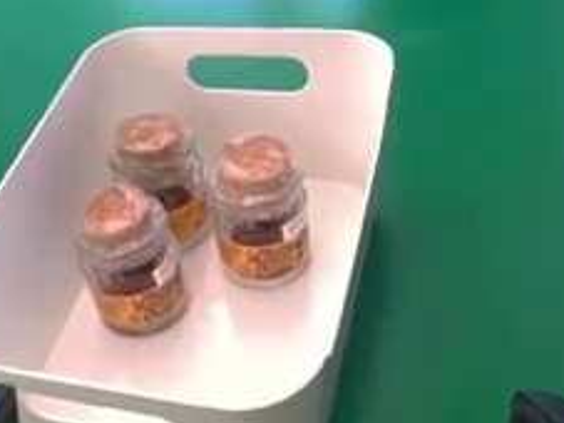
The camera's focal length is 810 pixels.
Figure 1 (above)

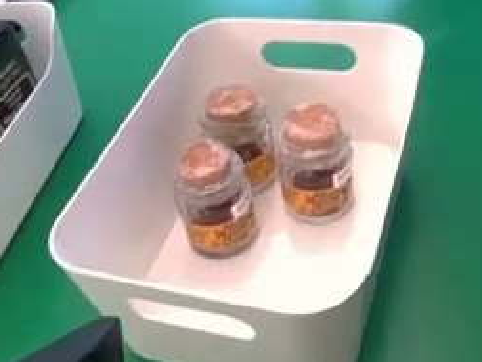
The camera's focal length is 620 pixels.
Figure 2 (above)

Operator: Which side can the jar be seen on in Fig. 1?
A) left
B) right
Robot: A) left
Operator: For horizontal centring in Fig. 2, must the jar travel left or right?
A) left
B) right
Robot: A) left
